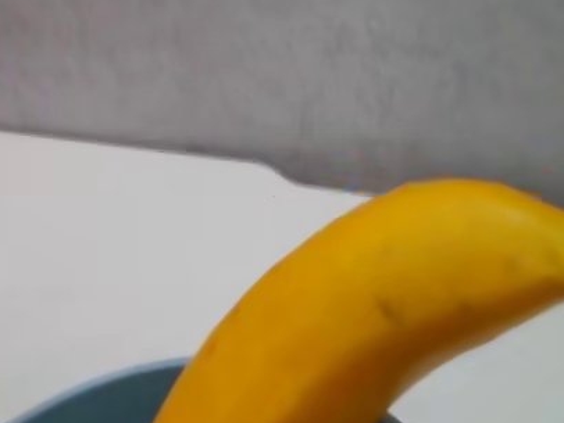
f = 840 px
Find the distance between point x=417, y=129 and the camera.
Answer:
0.602 meters.
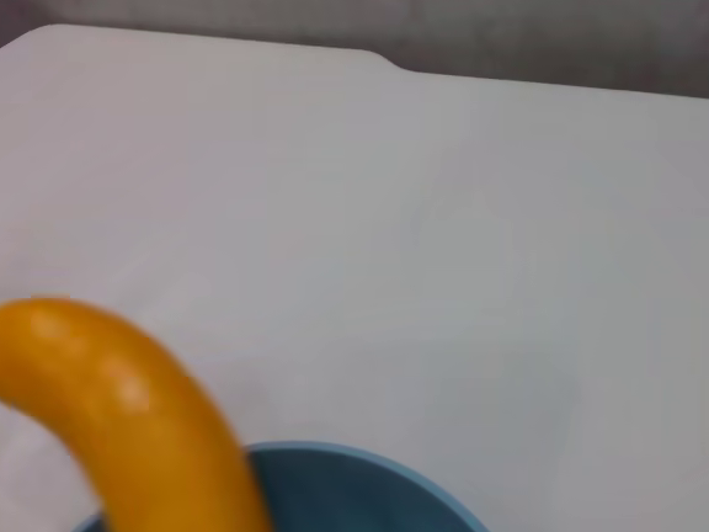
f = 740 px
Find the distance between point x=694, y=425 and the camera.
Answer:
0.285 meters.
